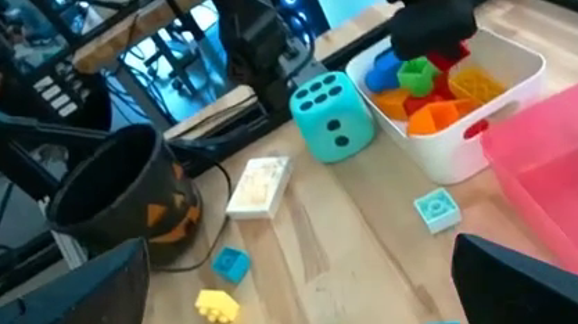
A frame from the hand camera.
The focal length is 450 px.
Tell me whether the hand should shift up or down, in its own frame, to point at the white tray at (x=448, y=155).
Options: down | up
down

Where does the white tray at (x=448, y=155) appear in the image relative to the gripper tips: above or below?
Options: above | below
above

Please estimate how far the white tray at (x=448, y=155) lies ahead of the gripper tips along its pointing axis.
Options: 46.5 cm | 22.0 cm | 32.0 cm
32.0 cm

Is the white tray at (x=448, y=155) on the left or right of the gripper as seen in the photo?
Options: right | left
right

